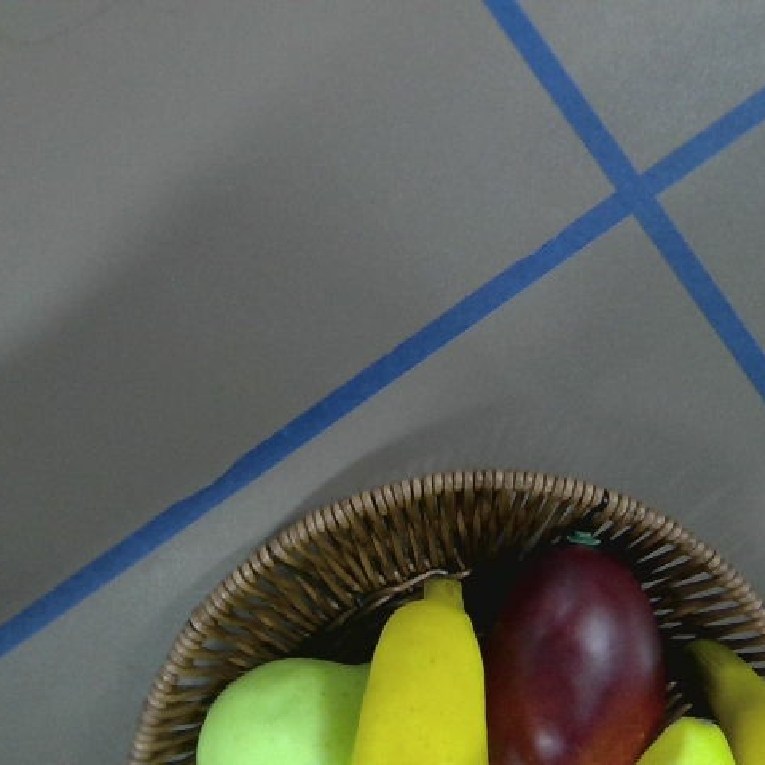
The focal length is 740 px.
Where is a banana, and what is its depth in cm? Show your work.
Position in the image: (421, 713)
Edge pixels: (370, 670), (482, 670)
Apparent size = 482 - 370 = 112 px
Actual size ≈ 3.2 cm
Depth = focal length × actual size / apparent size = 740 × 3.2 / 112 = 21.1 cm
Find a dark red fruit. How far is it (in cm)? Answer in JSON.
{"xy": [574, 662], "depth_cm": 21.5}
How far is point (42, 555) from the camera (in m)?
0.279
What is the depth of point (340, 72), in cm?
27.0
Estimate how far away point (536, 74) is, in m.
0.271
